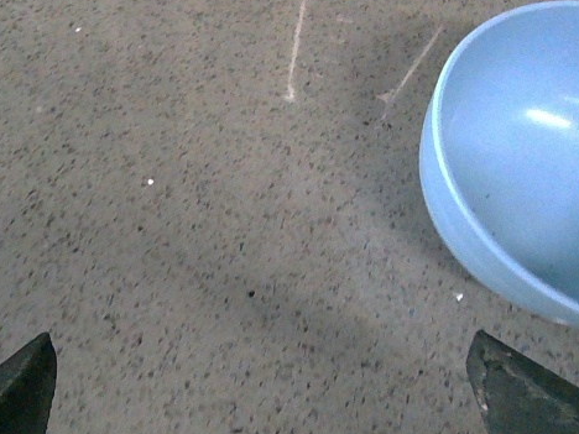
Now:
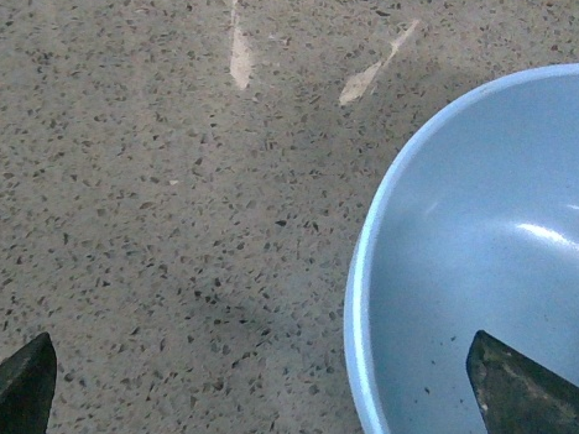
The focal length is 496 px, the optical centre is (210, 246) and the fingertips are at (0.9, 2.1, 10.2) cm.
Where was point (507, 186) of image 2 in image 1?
[526, 86]
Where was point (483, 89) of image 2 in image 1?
[500, 16]
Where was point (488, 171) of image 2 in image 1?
[512, 74]
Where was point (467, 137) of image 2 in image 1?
[496, 52]
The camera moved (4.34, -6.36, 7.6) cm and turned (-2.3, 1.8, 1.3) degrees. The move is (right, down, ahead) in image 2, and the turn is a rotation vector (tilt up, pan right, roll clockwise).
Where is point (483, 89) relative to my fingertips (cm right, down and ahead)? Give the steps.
Same point in image 1: (500, 16)
Lens distortion: small
With the camera's turn undone = (500, 16) rotated by (2.3, -1.8, -1.3) degrees = (479, -11)
Shift in y = -11 - 89 = -100 px
Pixels from centre = -11 - 246 = -257 px
Depth = (focal length * move down - pixels from centre * move ahead) / shift = (496 * (-6.36) - (-257) * 7.6) / (-100) = (-3154.56 - (-1953.2)) / (-100) = -1201.36 / (-100) = 12.0 cm
Right of the camera = (x - centre x) * depth / focal length = (483 - 210) * 12.0 / 496 = 6.6 cm
Down from the camera = (y - centre y) * depth / focal length = (89 - 246) * 12.0 / 496 = -3.8 cm
From the fingertips = (right, down, depth) - fingertips = (6.6, -3.8, 12.0) - (0.9, 2.1, 10.2) = (5.7, -5.9, 1.8) cm
Between the fingers? no
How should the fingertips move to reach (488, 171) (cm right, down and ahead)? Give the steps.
Same point in image 1: (512, 74)
Lens distortion: small
With the camera's turn undone = (512, 74) rotated by (2.3, -1.8, -1.3) degrees = (491, 48)
Shift in y = 48 - 171 = -123 px
Pixels from centre = 48 - 246 = -198 px
Depth = (focal length * move down - pixels from centre * move ahead) / shift = (496 * (-6.36) - (-198) * 7.6) / (-123) = (-3154.56 - (-1504.8)) / (-123) = -1649.76 / (-123) = 13.4 cm
Right of the camera = (x - centre x) * depth / focal length = (488 - 210) * 13.4 / 496 = 7.5 cm
Down from the camera = (y - centre y) * depth / focal length = (171 - 246) * 13.4 / 496 = -2.0 cm
From the fingertips = (right, down, depth) - fingertips = (7.5, -2.0, 13.4) - (0.9, 2.1, 10.2) = (6.6, -4.1, 3.2) cm
Between the fingers? no
